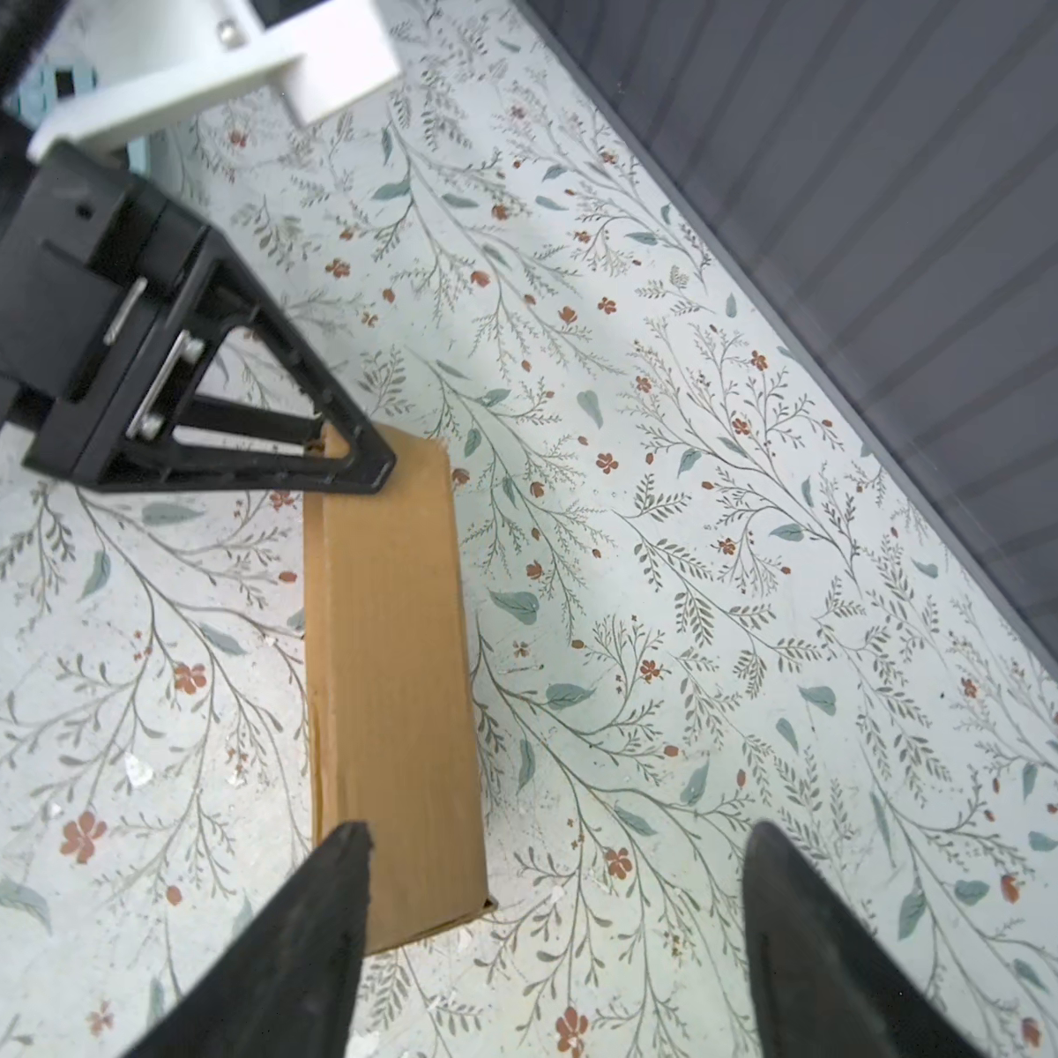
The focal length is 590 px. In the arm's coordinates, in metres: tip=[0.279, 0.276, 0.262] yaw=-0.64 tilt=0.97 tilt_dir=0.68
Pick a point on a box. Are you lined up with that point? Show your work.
Box: pixel (392, 743)
Spot straight below the gripper: (451, 849)
Gap right in the image ≈ -0.023 m
Gap up in the image ≈ 0.027 m
Image right, in the arm's axes = (cos(yaw), sin(yaw)) = (cos(-0.64), sin(-0.64)) = (0.802, -0.597)
Image up, in the arm's axes = (-sin(yaw), cos(yaw)) = (0.597, 0.802)
Move = gap right × image right + gap up × image up = -0.023 × (0.802, -0.597) + 0.027 × (0.597, 0.802) = (-0.002, 0.035) m
Target = tip + move = (0.279, 0.276) + (-0.002, 0.035) = (0.277, 0.311) m
Length of the move = √((-0.002)² + 0.035²) = 0.035 m
Lined up (within 0.02 m)? 0.035 ≥ 0.02, so no
